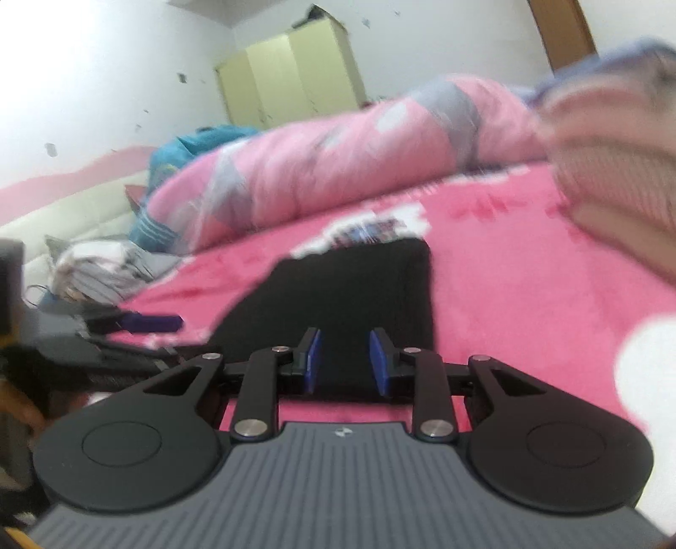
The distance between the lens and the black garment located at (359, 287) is 0.308 m.
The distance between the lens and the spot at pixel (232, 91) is 2.170 m.
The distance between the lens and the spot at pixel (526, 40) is 1.701 m.
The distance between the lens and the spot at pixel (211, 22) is 2.059 m.
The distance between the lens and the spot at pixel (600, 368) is 0.135 m.
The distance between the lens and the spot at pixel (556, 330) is 0.184 m.
